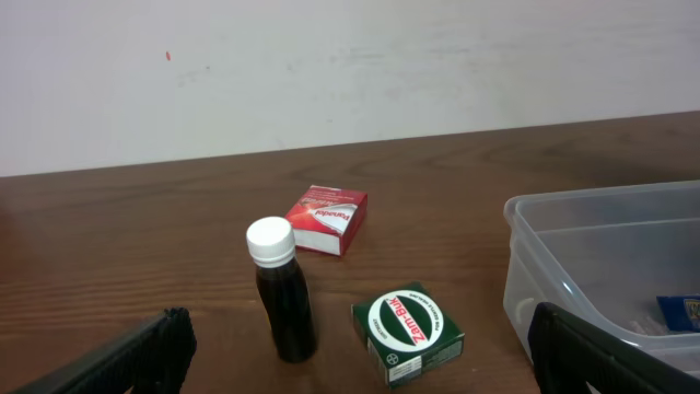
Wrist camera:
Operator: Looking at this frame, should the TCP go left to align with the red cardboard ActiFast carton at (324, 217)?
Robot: Yes.
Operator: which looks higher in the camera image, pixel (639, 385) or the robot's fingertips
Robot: The robot's fingertips.
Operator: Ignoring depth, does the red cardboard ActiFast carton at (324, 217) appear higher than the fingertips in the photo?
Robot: Yes.
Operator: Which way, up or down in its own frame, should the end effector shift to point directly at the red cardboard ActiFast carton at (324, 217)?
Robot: Down.
